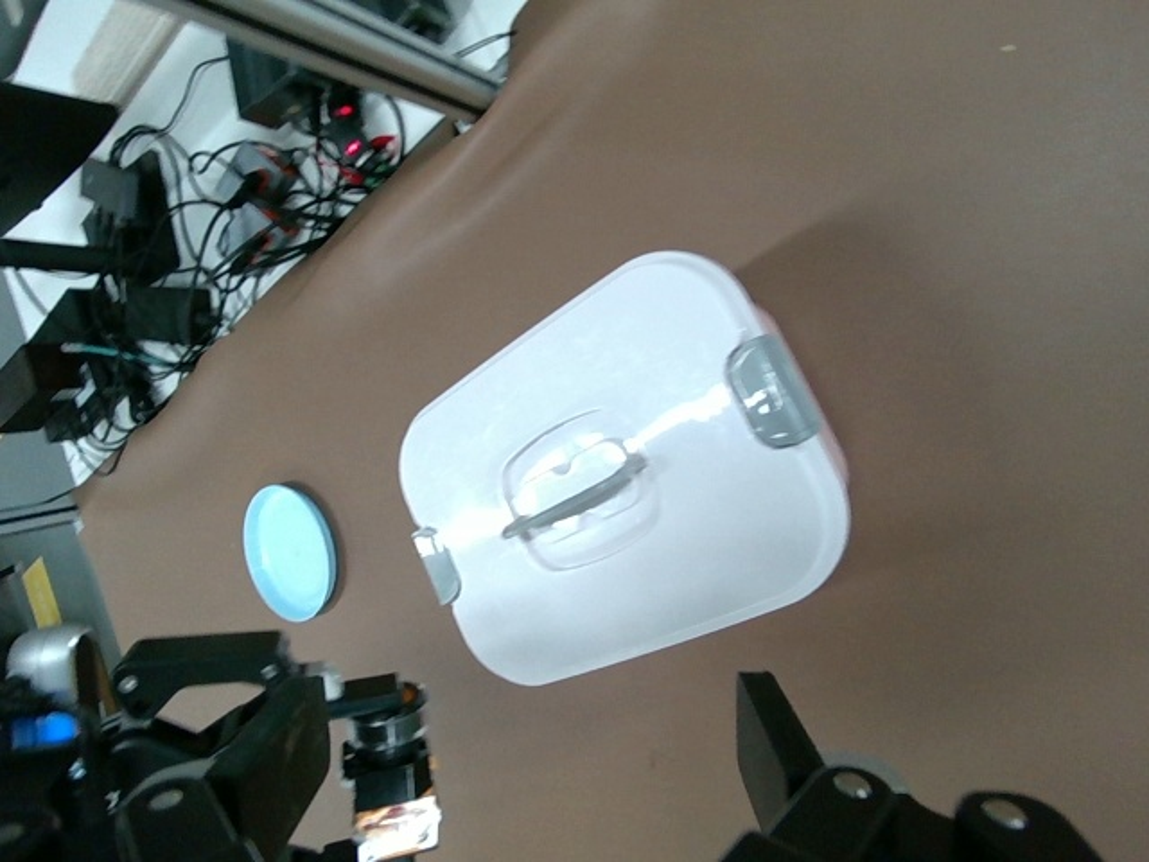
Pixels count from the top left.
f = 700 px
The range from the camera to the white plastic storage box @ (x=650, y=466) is 45.4 cm.
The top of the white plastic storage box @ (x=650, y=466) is 15.8 cm above the work surface.
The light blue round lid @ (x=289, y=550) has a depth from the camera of 91.8 cm.
